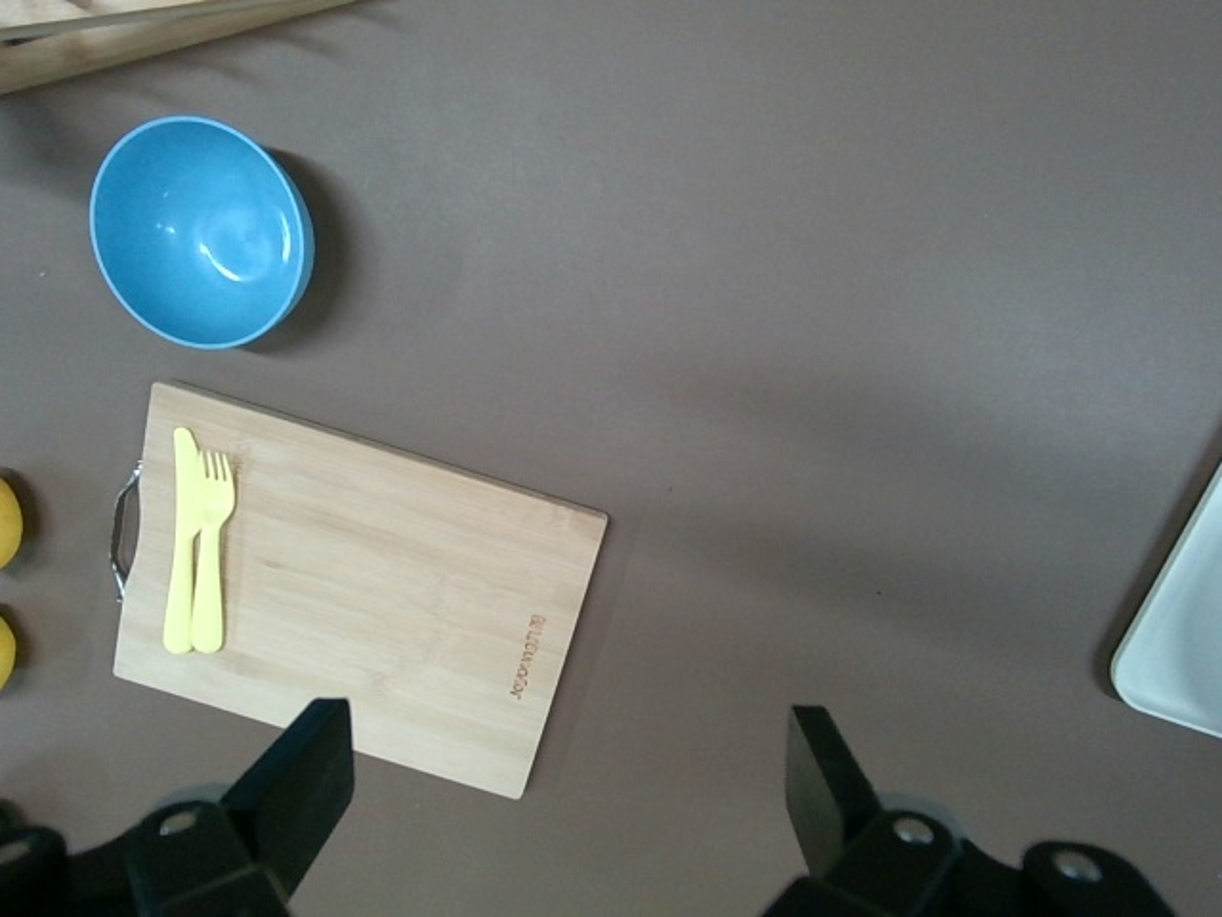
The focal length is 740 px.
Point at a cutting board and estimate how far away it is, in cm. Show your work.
Pixel: (401, 583)
Edge pixels: (139, 528), (563, 657)
Apparent span = √((563 − 139)² + (657 − 528)²) = 443 px
Actual span ≈ 32.3 cm
Distance from the camera = focal length × actual span ÷ apparent span = 740 × 32.3 ÷ 443 = 54.0 cm
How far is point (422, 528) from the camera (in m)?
0.521
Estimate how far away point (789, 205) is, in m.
0.471
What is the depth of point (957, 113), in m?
0.453
